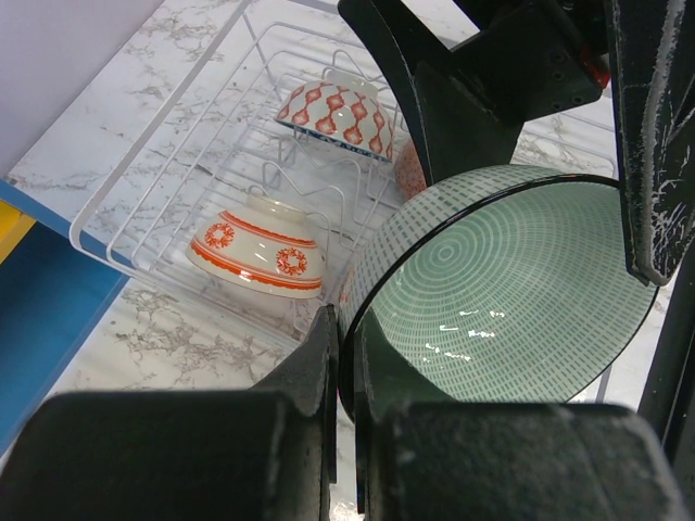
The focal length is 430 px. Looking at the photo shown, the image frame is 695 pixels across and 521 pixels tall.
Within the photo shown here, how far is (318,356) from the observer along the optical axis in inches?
3.79

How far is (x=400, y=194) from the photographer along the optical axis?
0.45 m

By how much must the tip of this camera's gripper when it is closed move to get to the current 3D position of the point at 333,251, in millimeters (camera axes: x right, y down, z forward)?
(-19, -29, 285)

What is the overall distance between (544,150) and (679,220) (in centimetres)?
38.8

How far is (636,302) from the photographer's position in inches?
5.77

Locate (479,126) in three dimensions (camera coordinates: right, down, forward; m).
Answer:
(0.055, -0.059, 0.185)

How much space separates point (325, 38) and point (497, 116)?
0.42 metres

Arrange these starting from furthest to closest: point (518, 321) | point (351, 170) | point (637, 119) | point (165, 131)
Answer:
point (165, 131)
point (351, 170)
point (518, 321)
point (637, 119)

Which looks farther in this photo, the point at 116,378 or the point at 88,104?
the point at 88,104

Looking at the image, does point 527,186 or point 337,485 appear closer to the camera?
point 337,485

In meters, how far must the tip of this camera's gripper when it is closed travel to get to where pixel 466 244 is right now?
0.05

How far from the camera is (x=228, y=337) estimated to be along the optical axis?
411 millimetres

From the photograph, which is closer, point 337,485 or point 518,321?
point 337,485

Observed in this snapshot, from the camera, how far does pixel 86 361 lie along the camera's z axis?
41.0 cm

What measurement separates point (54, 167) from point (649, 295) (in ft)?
1.92

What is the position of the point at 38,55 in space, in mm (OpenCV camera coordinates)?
(-355, -232, 473)

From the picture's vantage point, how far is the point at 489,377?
172 millimetres

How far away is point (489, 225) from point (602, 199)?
3.9 cm

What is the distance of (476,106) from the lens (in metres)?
0.18

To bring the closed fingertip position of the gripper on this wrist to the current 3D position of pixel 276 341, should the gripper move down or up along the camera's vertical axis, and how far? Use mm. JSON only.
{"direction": "down", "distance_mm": 57}

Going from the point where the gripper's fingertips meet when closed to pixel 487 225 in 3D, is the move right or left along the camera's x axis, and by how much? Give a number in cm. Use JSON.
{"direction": "right", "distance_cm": 5.1}

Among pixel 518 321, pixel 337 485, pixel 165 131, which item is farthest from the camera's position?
pixel 165 131

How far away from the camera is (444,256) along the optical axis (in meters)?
0.17

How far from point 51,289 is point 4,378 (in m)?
0.09

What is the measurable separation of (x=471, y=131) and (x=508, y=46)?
35 millimetres

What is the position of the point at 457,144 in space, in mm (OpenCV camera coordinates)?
(44, -49, 179)

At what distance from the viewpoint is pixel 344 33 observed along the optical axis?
540 millimetres
